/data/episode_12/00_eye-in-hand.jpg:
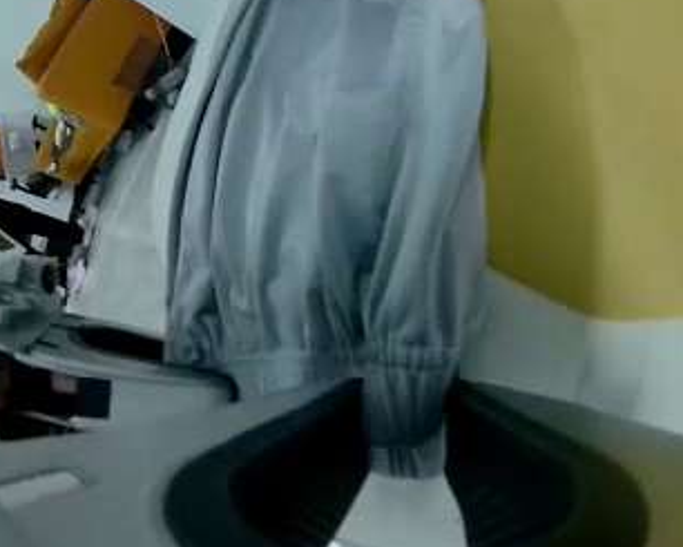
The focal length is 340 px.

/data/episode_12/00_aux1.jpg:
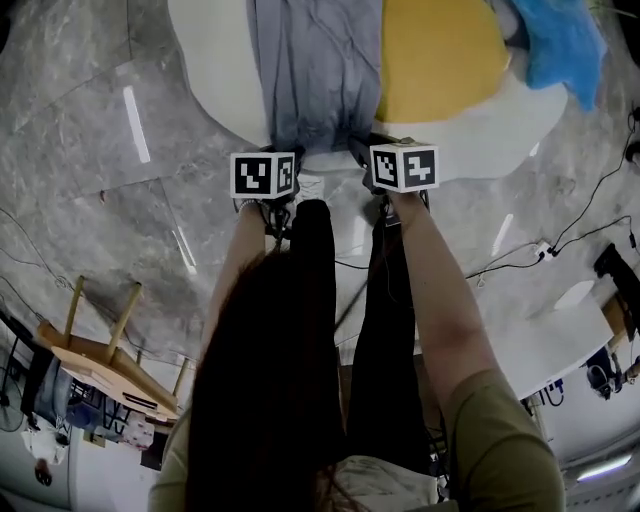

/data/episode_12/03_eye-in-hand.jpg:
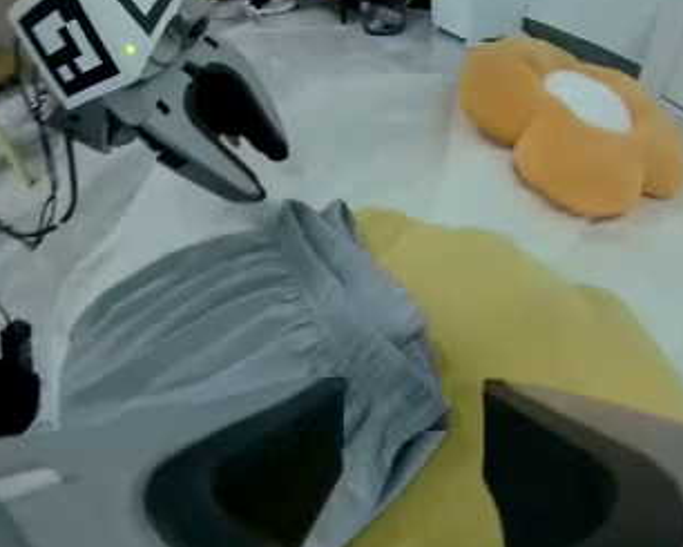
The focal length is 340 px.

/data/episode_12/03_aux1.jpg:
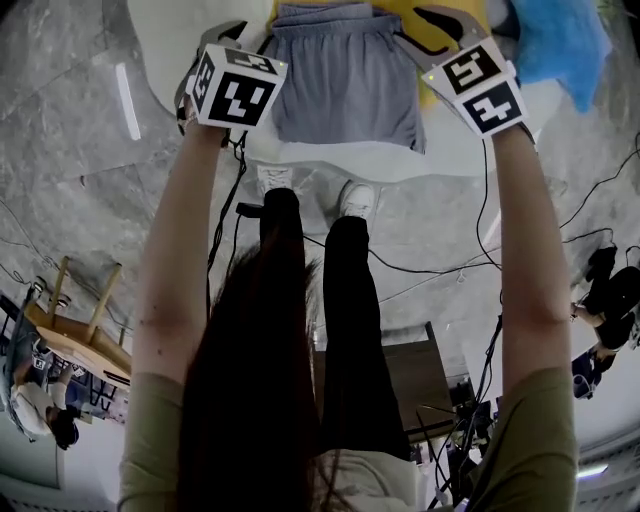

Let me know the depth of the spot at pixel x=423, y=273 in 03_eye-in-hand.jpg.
Roughly 9.3 inches from the viewpoint.
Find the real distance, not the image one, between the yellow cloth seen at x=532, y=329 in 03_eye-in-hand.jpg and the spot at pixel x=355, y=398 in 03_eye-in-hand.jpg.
About 4.5 inches apart.
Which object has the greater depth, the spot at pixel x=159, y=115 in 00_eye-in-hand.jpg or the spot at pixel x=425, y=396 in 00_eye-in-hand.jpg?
The spot at pixel x=159, y=115 in 00_eye-in-hand.jpg is more distant.
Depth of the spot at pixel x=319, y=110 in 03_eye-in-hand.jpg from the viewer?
15.8 inches from the camera.
